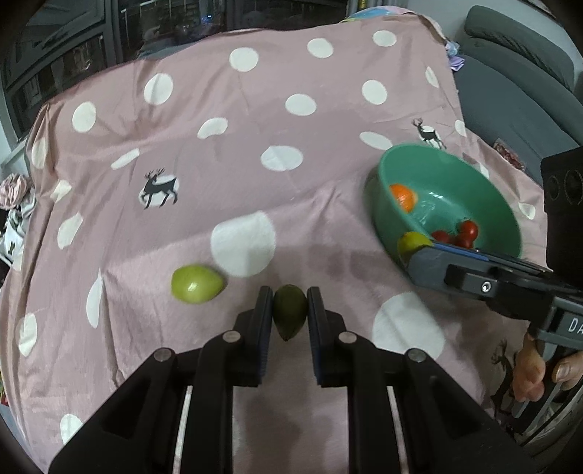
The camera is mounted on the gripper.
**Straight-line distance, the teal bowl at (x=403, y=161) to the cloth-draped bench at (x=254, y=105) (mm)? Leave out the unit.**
335

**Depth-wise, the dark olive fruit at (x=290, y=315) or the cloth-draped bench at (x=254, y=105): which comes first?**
dark olive fruit

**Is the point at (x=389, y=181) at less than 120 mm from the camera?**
nope

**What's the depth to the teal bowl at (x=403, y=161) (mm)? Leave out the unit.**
265

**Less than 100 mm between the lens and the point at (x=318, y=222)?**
nope

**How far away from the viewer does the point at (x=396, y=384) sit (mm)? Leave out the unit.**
63

